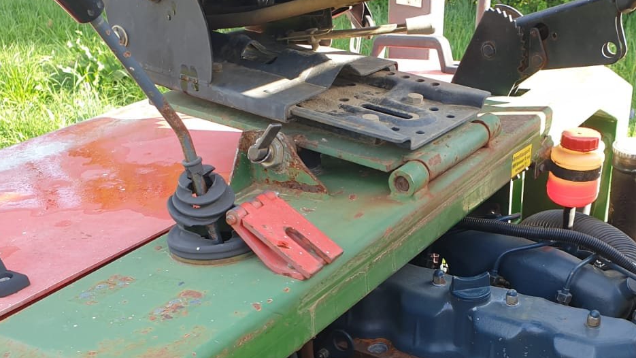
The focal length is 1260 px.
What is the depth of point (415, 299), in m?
1.40
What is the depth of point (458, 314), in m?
1.39
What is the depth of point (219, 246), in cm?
114.2
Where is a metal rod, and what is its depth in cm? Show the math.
Position in the image: (156, 102)
Opposite edges: (99, 17), (206, 191)
Size in pixels = √((206 - 99)² + (191 - 17)²) = 204 px
Real size ≈ 17.3 cm
Depth = focal length × real size / size in pixels = 1260 × 17.3 / 204 = 106.9 cm
